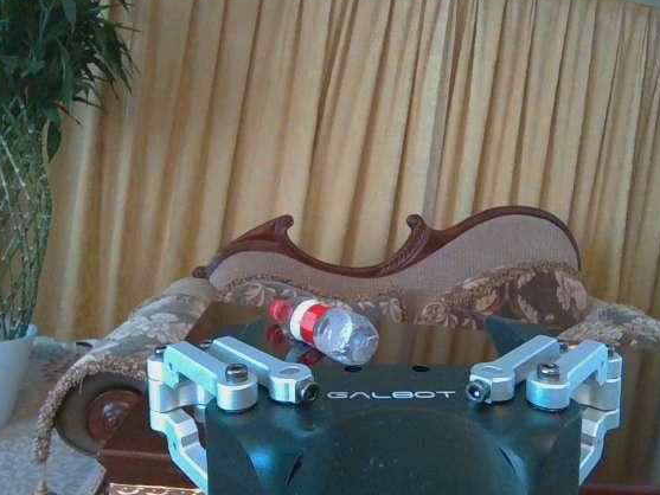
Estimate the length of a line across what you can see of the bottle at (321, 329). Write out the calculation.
Actual size ~ 5.7 cm
Edge pixels: (313, 346), (333, 307)
Size in pixels = sqrt((333 - 313)**2 + (346 - 307)**2) = 44 px
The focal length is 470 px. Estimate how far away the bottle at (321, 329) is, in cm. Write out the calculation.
Depth = focal length * actual size / size in pixels = 470 * 5.7 / 44 = 60.9 cm
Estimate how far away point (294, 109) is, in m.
2.447
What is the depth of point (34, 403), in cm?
184.7
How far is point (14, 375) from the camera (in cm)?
172.2
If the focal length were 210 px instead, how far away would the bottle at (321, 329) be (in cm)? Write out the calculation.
Depth = focal length * actual size / size in pixels = 210 * 5.7 / 44 = 27.2 cm
